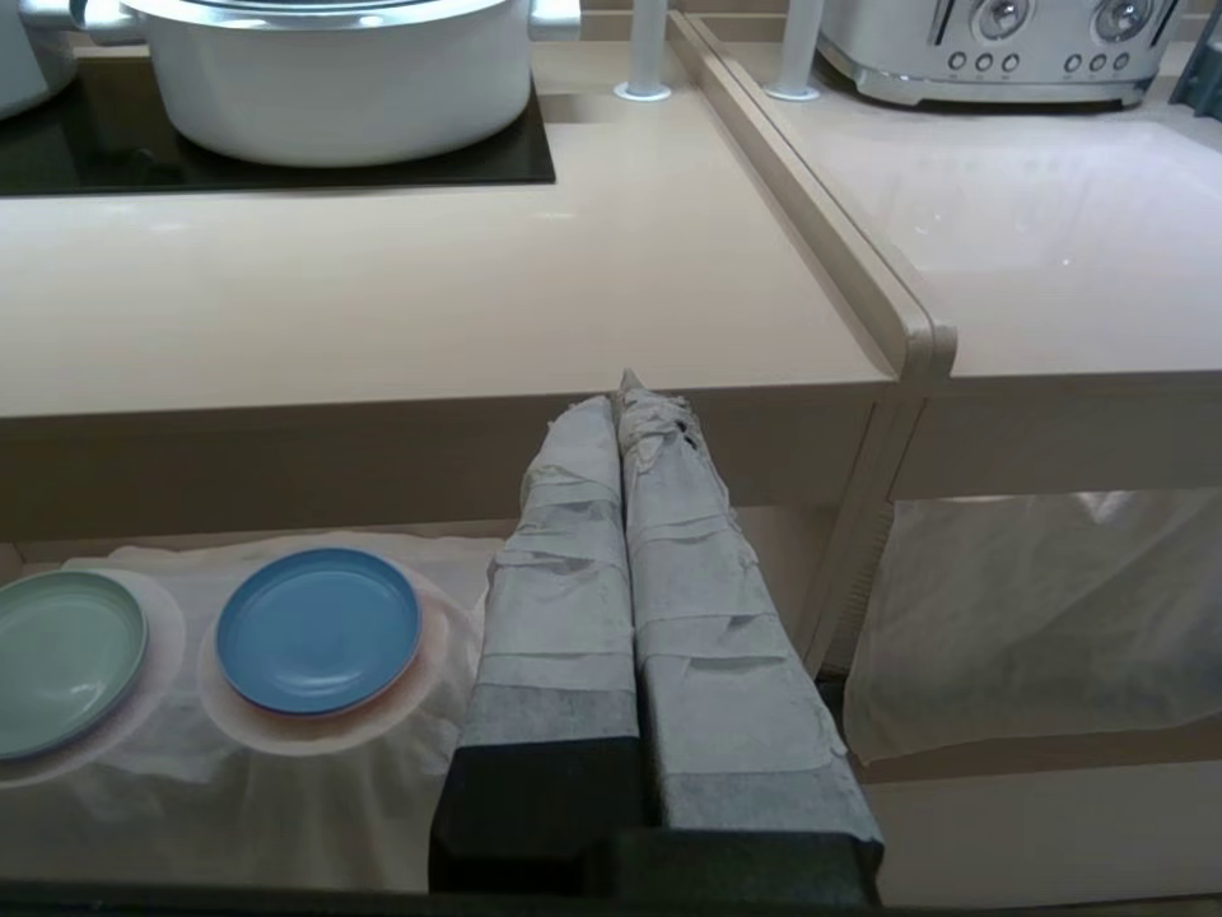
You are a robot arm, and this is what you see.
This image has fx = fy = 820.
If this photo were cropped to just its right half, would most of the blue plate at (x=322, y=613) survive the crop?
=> No.
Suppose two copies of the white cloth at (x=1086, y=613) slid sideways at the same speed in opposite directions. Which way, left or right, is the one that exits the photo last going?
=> Left.
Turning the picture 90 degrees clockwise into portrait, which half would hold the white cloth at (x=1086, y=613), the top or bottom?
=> Bottom.
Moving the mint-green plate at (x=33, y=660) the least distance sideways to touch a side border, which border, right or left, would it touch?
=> Left.
